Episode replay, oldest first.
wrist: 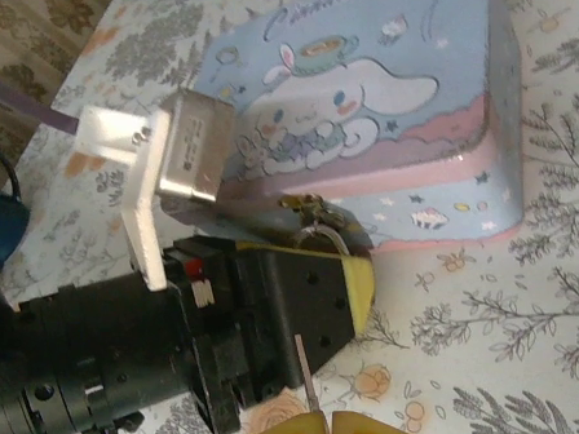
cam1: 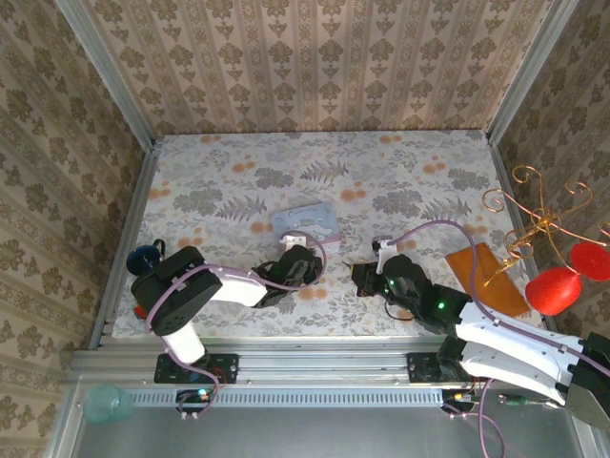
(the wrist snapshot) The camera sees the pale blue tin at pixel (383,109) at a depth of 20.9 cm.
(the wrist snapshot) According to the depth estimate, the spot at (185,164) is 19.8 cm from the camera.
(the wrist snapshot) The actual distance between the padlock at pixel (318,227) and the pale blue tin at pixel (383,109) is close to 5.9 cm.
